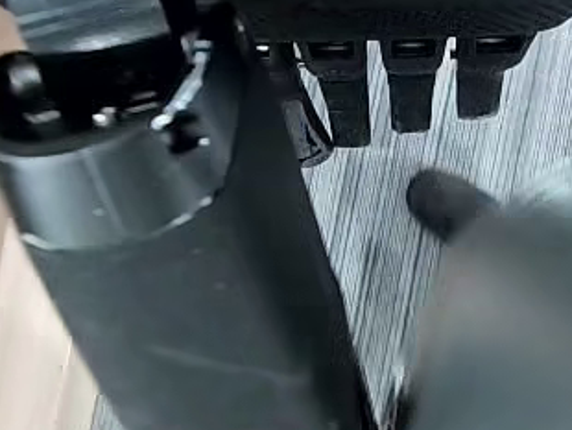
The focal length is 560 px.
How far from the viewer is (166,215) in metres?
0.060

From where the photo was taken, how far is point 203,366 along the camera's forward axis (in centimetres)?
7.1

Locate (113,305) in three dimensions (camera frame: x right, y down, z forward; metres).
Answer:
(-0.019, 0.010, 0.066)

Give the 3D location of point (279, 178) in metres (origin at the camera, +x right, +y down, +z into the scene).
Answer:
(-0.001, -0.005, 0.069)

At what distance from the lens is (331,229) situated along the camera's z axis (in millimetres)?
552

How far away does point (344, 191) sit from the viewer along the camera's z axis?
549 millimetres

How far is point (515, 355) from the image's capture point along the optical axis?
0.441 ft

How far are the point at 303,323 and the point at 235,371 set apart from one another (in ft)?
0.033

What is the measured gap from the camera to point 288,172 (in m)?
0.071

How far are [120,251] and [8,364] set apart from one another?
1.826ft

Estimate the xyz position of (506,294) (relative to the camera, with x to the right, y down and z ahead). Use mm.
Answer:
(63, 23, 155)

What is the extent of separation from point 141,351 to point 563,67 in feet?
1.711

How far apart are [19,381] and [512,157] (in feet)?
1.612

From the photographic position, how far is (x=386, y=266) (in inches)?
21.01

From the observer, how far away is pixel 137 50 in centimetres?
6.0

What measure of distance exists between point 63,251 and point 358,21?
43 millimetres

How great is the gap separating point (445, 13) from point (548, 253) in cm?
10.5

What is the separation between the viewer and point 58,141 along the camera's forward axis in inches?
2.36
